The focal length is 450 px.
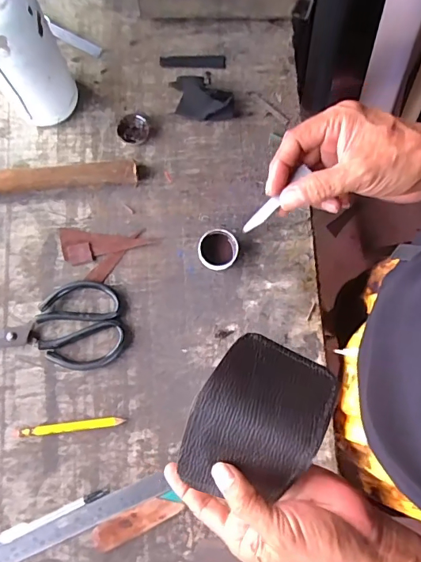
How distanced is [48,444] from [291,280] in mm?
352

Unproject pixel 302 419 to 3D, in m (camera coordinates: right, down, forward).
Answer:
(0.062, 0.093, 0.298)

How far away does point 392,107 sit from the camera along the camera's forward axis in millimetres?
1375

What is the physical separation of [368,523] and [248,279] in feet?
1.05

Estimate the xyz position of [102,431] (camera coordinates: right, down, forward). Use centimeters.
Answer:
(-12.7, 17.8, 52.6)

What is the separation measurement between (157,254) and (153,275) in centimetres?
2.7

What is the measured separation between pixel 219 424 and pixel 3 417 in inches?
13.67

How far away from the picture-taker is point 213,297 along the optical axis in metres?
0.56

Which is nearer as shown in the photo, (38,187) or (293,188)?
(293,188)

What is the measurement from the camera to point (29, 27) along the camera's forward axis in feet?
1.45

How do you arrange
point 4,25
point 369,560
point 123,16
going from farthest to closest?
point 123,16 > point 4,25 > point 369,560

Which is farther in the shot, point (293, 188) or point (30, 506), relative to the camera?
point (30, 506)

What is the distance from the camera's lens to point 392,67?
1304 mm

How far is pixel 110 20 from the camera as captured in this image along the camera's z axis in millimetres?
623

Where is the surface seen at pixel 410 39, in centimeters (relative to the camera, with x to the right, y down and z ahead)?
(59.6, -71.9, 132.9)

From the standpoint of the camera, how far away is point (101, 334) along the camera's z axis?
0.55m

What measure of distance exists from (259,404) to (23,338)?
35.2 cm

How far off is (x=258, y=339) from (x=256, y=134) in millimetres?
374

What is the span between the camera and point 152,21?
2.045ft

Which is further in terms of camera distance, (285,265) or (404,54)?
(404,54)

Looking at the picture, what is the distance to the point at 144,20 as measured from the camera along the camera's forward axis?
0.62 metres

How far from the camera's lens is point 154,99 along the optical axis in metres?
0.60

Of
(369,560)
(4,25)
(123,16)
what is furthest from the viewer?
(123,16)
